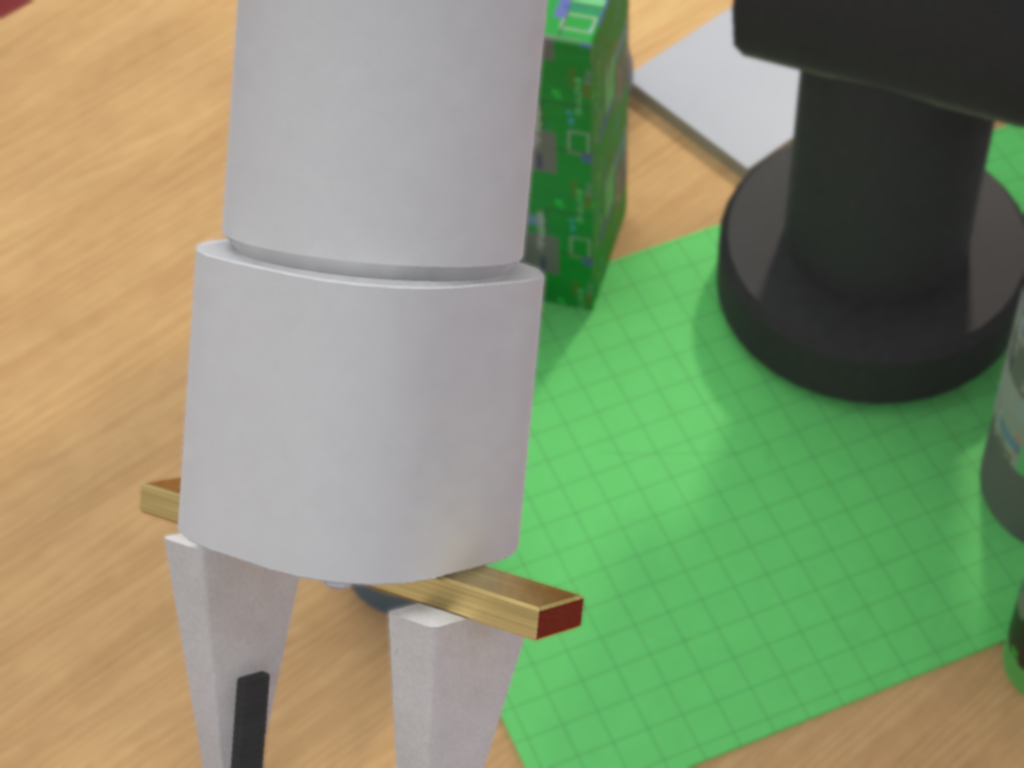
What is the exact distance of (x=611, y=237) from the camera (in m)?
0.96

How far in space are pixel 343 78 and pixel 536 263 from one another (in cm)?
58.5

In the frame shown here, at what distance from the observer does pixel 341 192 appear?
35.2 cm

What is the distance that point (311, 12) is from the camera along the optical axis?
349 mm

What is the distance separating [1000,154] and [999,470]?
8.16 inches

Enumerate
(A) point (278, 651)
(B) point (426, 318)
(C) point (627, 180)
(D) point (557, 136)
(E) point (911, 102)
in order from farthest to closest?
(C) point (627, 180) → (D) point (557, 136) → (E) point (911, 102) → (A) point (278, 651) → (B) point (426, 318)

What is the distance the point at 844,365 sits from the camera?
890 mm

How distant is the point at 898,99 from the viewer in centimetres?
80.4

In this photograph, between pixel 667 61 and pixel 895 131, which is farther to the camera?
pixel 667 61

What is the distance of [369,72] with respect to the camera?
1.142ft

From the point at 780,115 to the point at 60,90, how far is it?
1.167 ft

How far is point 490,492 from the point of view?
0.38 meters

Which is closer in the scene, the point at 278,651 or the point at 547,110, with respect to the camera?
the point at 278,651

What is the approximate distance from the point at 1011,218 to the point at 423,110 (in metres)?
0.62

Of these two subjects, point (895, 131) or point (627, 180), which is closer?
point (895, 131)

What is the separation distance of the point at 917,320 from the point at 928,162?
0.09 metres

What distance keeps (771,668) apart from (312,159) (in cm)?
52.2

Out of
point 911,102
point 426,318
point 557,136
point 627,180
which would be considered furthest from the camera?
point 627,180

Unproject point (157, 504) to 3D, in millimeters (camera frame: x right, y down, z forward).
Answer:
(-69, 24, 412)

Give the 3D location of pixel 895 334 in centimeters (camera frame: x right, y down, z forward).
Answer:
(16.2, -2.1, 89.0)

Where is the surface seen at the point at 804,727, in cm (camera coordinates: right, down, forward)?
(11.4, 13.3, 82.0)

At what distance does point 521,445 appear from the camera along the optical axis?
38.3cm

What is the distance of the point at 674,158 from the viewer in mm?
1007
